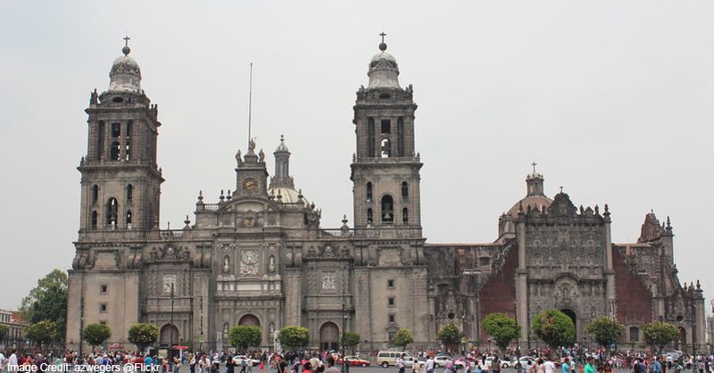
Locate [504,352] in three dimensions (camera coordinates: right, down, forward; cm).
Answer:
(1161, 1308, 7869)

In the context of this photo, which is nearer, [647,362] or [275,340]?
[647,362]

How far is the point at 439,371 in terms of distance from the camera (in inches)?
2368

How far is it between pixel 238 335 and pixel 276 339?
4.99m

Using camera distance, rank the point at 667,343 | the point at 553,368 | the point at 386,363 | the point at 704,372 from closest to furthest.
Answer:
the point at 553,368
the point at 704,372
the point at 386,363
the point at 667,343

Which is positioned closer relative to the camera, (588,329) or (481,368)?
(481,368)

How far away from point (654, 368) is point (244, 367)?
19.6m

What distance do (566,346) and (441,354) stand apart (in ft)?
32.5

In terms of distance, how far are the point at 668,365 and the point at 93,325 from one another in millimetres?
44668

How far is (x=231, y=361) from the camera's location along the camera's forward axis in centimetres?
4125

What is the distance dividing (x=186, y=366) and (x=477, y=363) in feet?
95.3

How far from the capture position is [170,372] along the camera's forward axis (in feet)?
180

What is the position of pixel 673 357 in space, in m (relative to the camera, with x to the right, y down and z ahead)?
(21.45, 11.59, 67.88)

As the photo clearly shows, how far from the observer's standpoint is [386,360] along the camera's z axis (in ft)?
218

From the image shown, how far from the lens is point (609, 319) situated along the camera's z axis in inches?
3066

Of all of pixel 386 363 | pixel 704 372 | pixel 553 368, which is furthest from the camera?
pixel 386 363

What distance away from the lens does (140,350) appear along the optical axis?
78875mm

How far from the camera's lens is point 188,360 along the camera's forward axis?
7138 cm

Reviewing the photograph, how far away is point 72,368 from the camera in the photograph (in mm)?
53500

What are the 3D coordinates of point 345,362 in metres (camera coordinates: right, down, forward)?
(-0.55, 8.71, 49.47)

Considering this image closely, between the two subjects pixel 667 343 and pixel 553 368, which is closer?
pixel 553 368

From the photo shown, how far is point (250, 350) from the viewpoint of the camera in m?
79.8

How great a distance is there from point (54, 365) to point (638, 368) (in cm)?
3567
